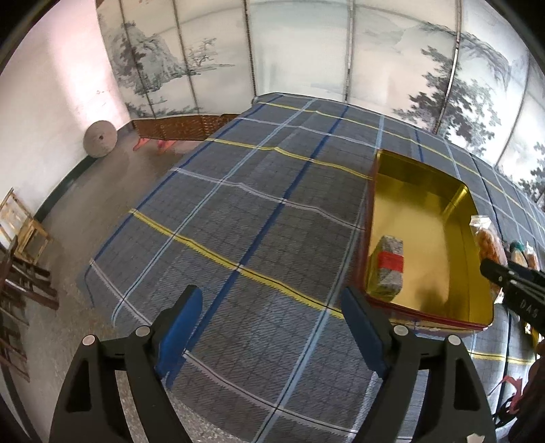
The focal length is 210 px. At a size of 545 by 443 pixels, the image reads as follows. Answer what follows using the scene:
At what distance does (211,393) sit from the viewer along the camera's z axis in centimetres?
14.1

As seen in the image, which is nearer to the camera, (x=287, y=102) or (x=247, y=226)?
(x=247, y=226)

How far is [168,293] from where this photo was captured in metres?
0.205

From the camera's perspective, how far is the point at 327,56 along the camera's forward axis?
0.705m

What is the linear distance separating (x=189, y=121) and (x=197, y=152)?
4.171 feet

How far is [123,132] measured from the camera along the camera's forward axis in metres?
2.050

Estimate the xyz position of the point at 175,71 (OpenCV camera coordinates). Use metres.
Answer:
(-0.646, -1.074, 0.989)

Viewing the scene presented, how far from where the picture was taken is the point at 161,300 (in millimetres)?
199

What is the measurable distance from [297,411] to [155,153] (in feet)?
6.776

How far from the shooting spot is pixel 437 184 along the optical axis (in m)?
0.257

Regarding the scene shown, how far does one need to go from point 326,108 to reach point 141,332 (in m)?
0.580

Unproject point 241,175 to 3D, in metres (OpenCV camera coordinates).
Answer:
(-0.047, -0.087, 0.314)

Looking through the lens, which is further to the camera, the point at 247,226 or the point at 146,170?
the point at 146,170

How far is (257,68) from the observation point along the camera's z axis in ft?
2.798

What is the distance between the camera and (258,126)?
416mm

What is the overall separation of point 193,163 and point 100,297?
26.9cm

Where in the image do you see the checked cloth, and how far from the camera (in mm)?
(238,211), 269 mm

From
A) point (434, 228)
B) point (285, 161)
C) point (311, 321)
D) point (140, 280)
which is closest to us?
point (311, 321)
